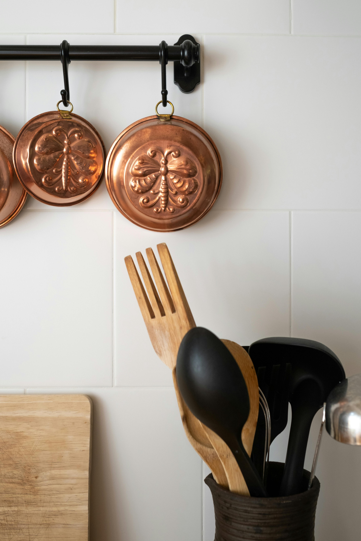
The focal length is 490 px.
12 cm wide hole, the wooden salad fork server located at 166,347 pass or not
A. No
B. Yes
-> B. Yes
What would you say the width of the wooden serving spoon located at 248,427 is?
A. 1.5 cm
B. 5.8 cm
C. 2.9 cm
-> B. 5.8 cm
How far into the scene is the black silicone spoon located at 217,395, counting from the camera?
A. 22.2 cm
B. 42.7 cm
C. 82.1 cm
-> B. 42.7 cm
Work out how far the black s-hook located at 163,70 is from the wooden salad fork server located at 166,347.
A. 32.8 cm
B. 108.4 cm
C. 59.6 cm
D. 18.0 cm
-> A. 32.8 cm
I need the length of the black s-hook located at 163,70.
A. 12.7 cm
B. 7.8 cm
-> B. 7.8 cm
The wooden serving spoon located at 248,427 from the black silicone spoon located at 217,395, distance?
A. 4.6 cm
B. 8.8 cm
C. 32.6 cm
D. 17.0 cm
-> B. 8.8 cm
